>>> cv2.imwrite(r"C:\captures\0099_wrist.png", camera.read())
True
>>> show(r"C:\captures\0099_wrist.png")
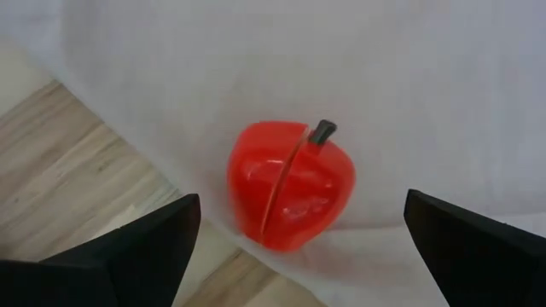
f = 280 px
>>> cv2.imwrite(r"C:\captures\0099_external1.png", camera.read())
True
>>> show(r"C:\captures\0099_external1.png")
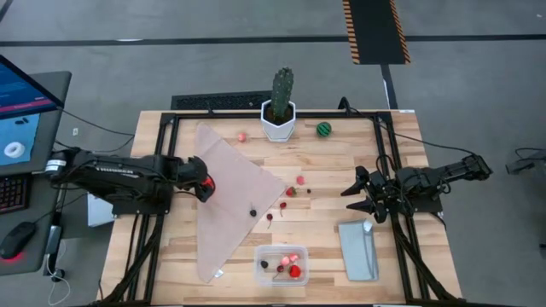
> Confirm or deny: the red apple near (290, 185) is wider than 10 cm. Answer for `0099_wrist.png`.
No
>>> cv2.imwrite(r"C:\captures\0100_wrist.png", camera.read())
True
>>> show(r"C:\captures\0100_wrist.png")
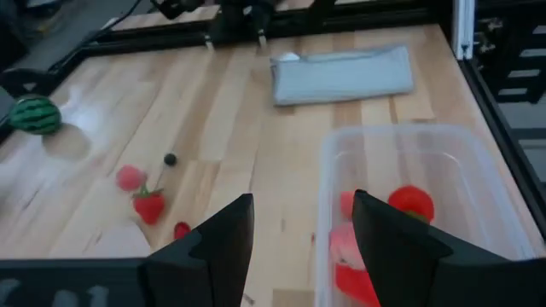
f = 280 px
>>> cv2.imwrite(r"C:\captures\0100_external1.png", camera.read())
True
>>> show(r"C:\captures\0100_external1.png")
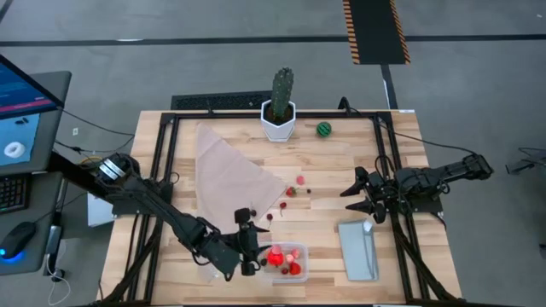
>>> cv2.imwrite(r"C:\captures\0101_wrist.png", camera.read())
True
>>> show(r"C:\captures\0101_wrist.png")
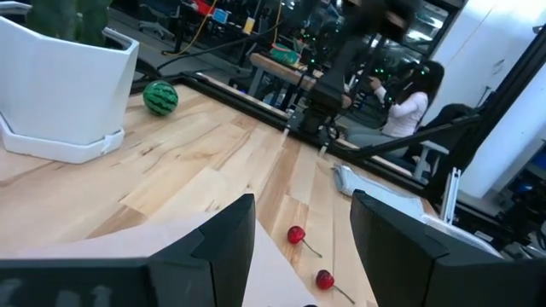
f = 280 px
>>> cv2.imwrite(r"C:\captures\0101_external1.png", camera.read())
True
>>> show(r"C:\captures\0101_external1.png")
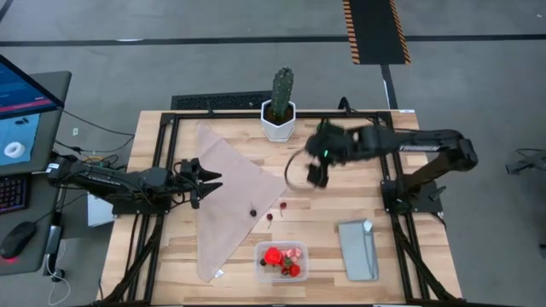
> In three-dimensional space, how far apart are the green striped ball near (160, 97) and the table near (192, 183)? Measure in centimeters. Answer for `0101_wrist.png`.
Best guess: 20.6 cm.
